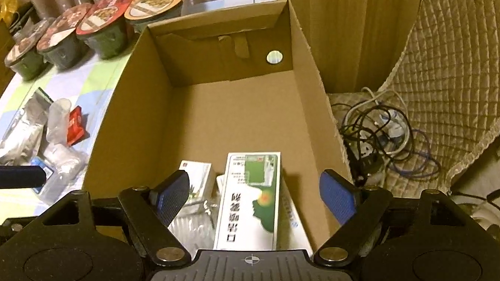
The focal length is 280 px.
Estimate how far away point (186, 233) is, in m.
0.249
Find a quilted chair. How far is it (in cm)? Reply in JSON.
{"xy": [476, 58], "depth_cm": 43.0}
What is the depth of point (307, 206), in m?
0.283
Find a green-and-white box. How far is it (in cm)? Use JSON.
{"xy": [252, 199], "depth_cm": 24.0}
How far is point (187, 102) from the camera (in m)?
0.416
